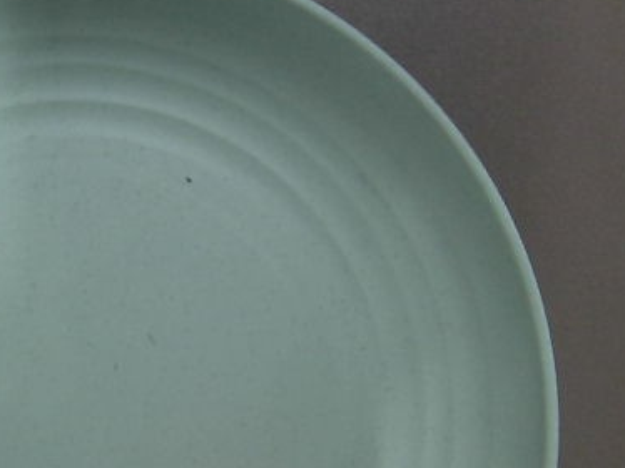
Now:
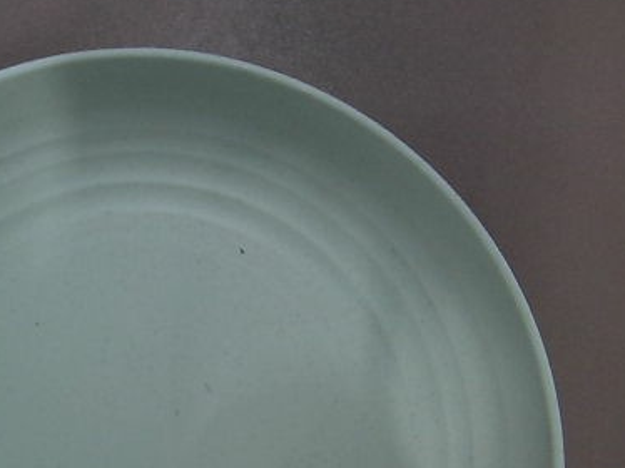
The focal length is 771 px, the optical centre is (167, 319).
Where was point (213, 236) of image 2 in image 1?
[155, 163]
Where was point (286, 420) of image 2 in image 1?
[242, 373]
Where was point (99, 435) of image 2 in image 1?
[28, 394]
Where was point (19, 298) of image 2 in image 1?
out of view
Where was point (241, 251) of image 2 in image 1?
[188, 180]
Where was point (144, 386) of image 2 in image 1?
[79, 338]
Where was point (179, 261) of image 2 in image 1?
[117, 192]
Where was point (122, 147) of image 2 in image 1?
[47, 58]
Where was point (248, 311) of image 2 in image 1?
[197, 249]
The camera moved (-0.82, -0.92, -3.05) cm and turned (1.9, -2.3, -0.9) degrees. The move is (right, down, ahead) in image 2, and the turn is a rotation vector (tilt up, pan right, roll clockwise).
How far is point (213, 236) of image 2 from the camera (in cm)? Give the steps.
Same point in image 1: (155, 163)
Lens distortion: small
With the camera's turn undone = (155, 163) rotated by (-1.9, 2.3, 0.9) degrees = (188, 189)
Disparity in y = 189 − 236 = -47 px
Pixels from centre = 189 − 319 = -130 px
Depth = (focal length × move down − pixels from centre × move ahead) / disparity = (771 × (-0.92) − (-130) × (-3.05)) / (-47) = (-709.32 − 396.5) / (-47) = -1105.82 / (-47) = 23.5 cm
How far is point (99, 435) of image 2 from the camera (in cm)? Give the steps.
Same point in image 1: (28, 394)
Lens distortion: small
With the camera's turn undone = (28, 394) rotated by (-1.9, 2.3, 0.9) degrees = (58, 417)
Disparity in x = 58 − 99 = -41 px
Pixels from centre = 58 − 167 = -109 px
Depth = (focal length × move right − pixels from centre × move ahead) / disparity = (771 × (-0.82) − (-109) × (-3.05)) / (-41) = (-632.22 − 332.45) / (-41) = -964.67 / (-41) = 23.5 cm
